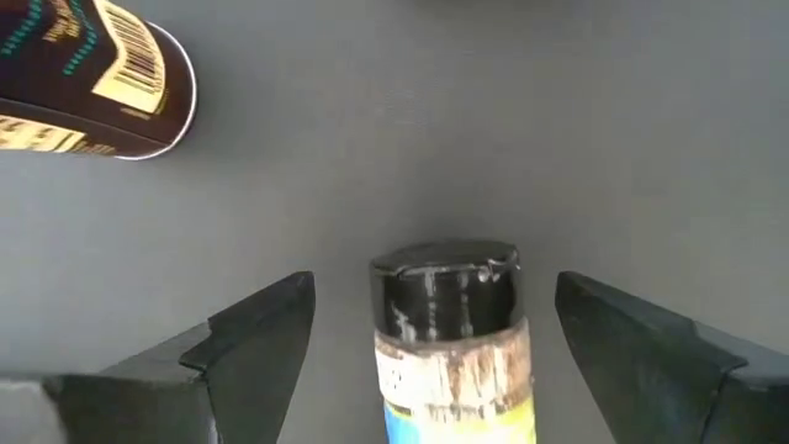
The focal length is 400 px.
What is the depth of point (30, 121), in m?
0.10
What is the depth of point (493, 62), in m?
0.14
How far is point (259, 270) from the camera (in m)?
0.15
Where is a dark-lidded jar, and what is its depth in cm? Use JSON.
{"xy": [450, 339], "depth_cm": 10.3}
